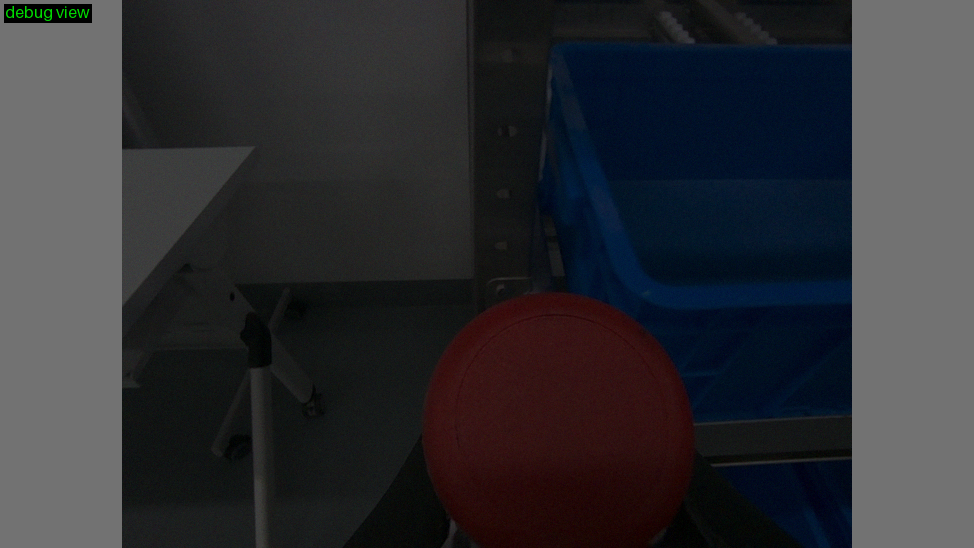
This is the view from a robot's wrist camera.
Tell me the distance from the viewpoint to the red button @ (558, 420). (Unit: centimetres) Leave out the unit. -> 6.1
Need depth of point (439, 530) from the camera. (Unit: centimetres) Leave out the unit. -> 6.3
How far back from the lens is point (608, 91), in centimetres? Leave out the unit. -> 46.5
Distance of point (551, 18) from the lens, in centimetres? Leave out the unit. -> 27.2
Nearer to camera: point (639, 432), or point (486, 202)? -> point (639, 432)
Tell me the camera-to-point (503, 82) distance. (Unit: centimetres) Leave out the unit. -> 29.4
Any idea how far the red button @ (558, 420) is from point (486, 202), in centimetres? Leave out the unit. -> 30.5
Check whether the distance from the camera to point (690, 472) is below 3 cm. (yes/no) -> no
